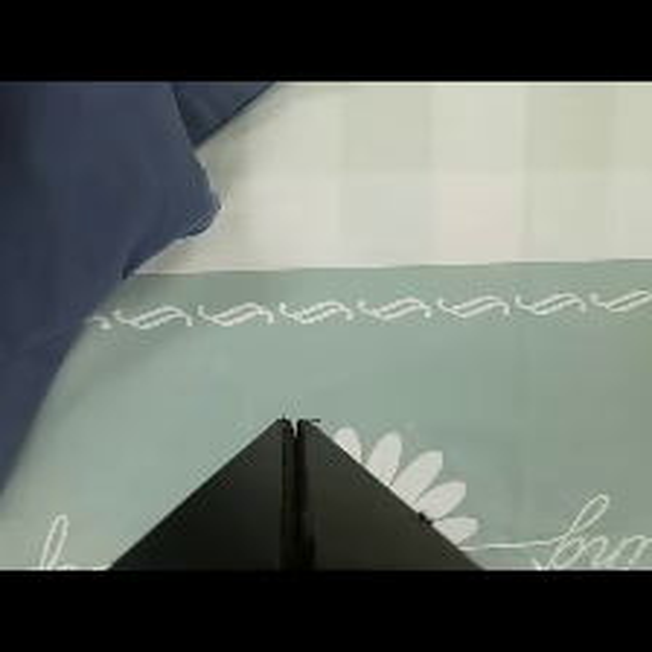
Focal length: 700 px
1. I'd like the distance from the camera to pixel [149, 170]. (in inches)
About 10.5 inches.
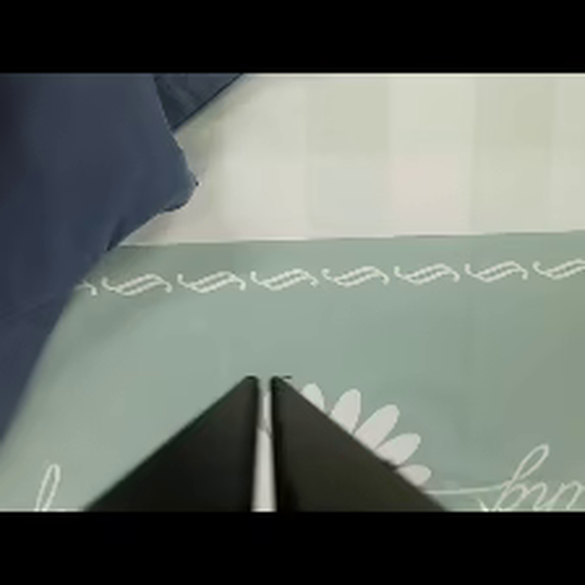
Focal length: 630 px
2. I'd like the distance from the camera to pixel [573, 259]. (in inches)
About 12.1 inches.
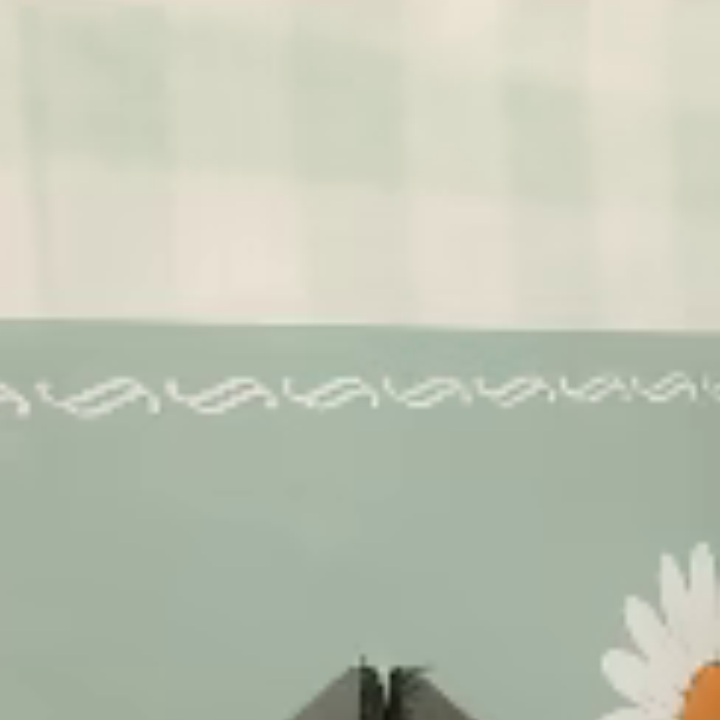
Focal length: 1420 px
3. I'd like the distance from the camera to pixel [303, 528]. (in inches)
About 14.5 inches.
